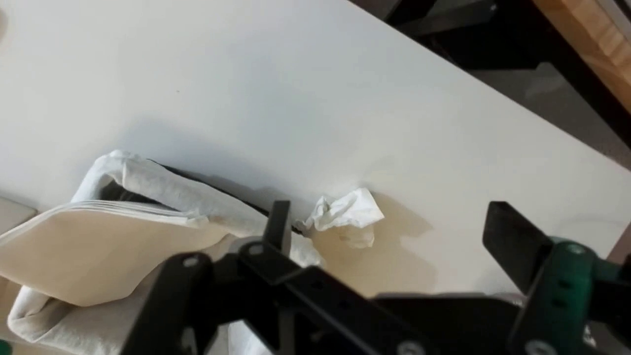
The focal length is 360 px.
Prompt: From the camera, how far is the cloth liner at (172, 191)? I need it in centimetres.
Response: 25 cm

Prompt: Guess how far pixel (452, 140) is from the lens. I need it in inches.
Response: 14 in

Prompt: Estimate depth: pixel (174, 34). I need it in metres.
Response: 0.29 m

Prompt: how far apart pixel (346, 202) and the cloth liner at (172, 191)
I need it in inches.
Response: 6 in

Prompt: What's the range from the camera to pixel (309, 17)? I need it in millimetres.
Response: 307 mm

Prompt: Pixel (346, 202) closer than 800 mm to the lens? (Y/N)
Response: Y

